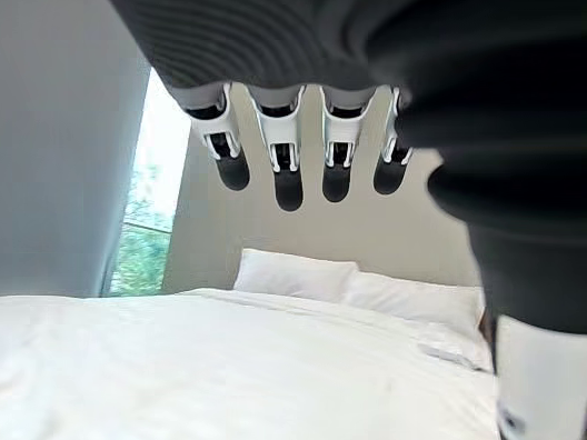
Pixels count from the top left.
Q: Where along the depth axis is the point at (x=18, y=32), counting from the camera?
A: Around 120.9 centimetres.
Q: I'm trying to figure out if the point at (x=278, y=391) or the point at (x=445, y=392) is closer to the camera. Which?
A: The point at (x=278, y=391).
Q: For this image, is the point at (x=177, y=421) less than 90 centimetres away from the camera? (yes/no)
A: Yes.
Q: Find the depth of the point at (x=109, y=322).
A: Around 73.2 centimetres.
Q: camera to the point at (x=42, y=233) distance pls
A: Around 138.5 centimetres.
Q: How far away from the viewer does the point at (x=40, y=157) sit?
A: Around 133.1 centimetres.
